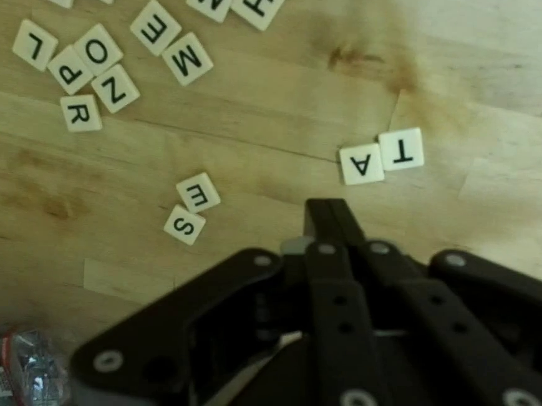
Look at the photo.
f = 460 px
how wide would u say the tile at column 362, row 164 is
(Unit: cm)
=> 1.9 centimetres.
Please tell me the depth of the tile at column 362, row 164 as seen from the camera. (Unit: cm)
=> 22.1 centimetres.
